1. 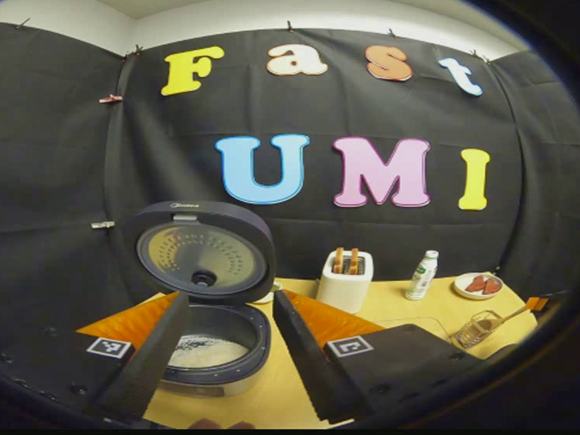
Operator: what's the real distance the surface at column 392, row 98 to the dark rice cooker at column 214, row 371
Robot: approximately 1002 mm
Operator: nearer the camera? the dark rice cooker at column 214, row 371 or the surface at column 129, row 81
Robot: the dark rice cooker at column 214, row 371
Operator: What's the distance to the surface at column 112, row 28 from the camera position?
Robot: approximately 684 mm
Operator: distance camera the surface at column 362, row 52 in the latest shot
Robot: approximately 754 mm
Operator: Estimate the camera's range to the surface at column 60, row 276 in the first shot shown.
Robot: approximately 649 mm
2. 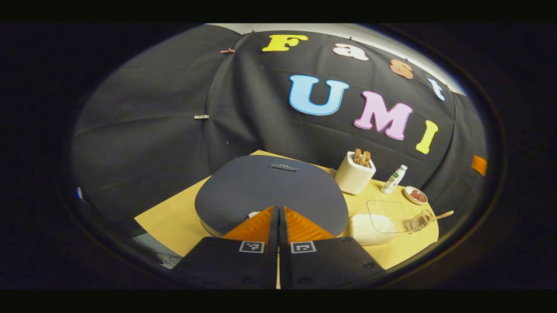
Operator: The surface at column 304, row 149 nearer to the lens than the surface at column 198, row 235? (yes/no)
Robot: no
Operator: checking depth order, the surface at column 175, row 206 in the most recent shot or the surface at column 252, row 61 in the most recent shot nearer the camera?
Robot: the surface at column 175, row 206 in the most recent shot
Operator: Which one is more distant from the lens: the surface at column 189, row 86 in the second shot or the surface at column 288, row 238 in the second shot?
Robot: the surface at column 189, row 86 in the second shot
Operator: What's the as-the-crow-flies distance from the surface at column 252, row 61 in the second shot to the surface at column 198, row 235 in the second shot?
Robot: approximately 1014 mm
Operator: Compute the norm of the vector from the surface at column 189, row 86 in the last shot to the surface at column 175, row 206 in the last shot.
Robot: approximately 781 mm
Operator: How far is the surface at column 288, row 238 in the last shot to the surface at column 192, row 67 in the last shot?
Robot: approximately 1010 mm
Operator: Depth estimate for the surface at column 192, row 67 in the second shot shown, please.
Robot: approximately 547 mm
